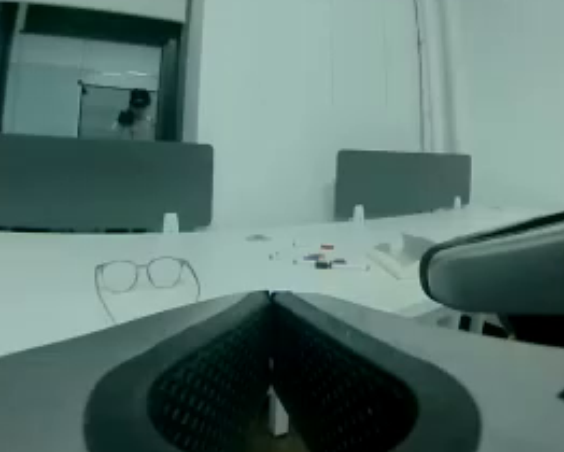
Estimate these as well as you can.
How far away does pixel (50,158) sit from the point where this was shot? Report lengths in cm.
72.8 centimetres
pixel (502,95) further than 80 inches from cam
No
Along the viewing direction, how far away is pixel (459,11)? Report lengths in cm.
140.6 centimetres
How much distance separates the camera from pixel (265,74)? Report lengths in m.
1.049 metres
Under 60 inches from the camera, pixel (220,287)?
Yes
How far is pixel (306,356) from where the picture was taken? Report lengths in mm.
105 millimetres
